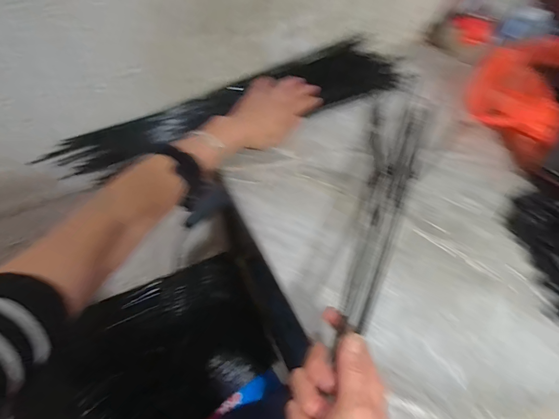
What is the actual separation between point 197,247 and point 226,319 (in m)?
0.245

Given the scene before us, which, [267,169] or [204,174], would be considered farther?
[267,169]

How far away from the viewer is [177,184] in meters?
0.373

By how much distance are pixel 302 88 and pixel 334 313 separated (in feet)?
1.224

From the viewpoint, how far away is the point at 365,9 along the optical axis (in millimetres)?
514

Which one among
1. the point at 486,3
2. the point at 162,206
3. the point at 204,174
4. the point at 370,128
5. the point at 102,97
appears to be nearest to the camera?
the point at 162,206

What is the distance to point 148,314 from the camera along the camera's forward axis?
0.939 m

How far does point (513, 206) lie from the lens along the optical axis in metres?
0.465

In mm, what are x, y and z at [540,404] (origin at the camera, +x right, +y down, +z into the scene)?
(282, 211, 345)

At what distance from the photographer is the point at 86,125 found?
1.627ft

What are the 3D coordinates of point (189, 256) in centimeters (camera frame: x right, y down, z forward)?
(-27.8, 14.3, 98.2)

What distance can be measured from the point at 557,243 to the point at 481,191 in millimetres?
113

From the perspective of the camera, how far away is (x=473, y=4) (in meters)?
0.591

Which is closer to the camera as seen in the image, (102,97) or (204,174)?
(204,174)

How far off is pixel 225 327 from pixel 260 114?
2.420ft

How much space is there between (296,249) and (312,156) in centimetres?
16.3

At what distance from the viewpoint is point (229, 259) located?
102.1 cm

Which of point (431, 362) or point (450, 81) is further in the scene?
point (450, 81)

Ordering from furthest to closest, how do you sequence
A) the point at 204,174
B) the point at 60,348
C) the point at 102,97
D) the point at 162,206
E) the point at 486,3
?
the point at 60,348, the point at 486,3, the point at 102,97, the point at 204,174, the point at 162,206

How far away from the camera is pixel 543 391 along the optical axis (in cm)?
35.1

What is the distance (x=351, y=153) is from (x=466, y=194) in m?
0.181

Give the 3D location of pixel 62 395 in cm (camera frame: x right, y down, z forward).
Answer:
(-56.7, 48.7, 83.4)

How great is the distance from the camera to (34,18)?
1.211 feet
